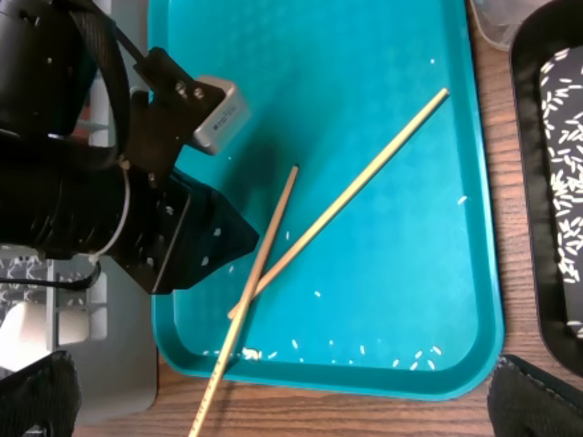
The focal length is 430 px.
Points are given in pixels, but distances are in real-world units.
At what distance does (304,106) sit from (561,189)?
186 millimetres

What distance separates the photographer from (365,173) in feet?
1.001

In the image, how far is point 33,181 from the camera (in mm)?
193

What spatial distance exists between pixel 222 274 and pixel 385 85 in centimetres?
20.3

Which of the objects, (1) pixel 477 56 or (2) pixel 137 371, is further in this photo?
(2) pixel 137 371

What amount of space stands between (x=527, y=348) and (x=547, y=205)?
81 mm

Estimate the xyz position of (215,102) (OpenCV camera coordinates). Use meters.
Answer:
(-0.043, -0.066, 0.245)

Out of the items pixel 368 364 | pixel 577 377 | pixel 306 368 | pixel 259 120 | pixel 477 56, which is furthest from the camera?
pixel 259 120

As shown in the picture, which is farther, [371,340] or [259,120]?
[259,120]

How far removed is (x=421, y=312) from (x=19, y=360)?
0.329 metres

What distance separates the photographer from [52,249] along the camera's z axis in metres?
0.218

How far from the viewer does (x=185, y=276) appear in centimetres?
25.7

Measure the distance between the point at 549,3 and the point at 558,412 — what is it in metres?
0.217

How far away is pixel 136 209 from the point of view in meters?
0.236

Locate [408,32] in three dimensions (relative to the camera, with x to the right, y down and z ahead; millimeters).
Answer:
(81, -129, 299)

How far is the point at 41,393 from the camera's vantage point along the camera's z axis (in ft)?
0.265

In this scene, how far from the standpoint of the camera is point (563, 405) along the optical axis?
0.072m

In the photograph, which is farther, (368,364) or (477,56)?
(368,364)

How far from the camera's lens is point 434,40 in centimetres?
28.8

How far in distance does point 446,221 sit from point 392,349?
92mm

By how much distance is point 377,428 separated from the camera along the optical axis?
0.290m

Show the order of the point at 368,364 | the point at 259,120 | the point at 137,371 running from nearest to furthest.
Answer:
1. the point at 368,364
2. the point at 259,120
3. the point at 137,371

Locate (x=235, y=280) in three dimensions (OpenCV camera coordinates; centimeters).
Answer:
(-4.8, 5.3, 36.6)
